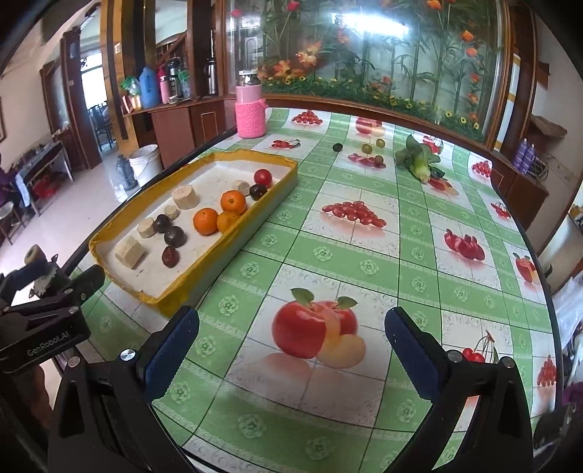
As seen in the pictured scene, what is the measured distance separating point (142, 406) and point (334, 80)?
1.495m

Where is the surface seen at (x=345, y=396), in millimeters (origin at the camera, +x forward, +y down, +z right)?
(152, 129, 47)

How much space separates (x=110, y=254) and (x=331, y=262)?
30.4cm

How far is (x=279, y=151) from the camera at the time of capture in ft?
1.551

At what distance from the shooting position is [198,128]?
132.6cm

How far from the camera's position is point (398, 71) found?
2.973ft

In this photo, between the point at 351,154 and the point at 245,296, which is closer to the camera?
the point at 245,296

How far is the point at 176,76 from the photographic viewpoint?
122.5 cm

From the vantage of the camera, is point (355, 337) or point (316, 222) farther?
point (316, 222)

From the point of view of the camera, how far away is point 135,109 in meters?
1.316

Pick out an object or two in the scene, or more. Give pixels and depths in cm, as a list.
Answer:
- pink flask (250, 108): 47.1 cm
- table (328, 418): 13.8 cm

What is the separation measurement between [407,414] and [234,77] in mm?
1713

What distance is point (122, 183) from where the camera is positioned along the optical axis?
5.524 ft

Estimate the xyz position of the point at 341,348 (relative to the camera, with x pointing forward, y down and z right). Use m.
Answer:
(0.183, 0.096, 0.047)

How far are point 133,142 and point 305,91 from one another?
1.667 m

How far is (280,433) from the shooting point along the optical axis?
0.129 meters

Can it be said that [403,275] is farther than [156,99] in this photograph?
No

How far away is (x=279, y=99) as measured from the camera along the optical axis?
114.5 cm
